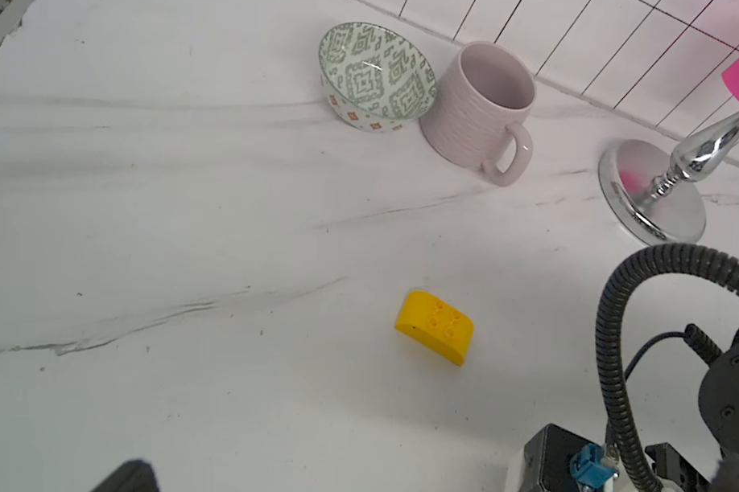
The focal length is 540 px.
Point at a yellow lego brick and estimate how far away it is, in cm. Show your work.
Pixel: (431, 322)
Opposite edges: (403, 305), (469, 344)
Span in the image = sqrt((469 - 403)**2 + (344 - 305)**2) = 77 px
True span ~ 6.1 cm
Distance = focal length * true span / span in the image = 540 * 6.1 / 77 = 42.8 cm
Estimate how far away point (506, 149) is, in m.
0.60
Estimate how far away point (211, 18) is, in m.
0.53
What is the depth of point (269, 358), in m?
0.38
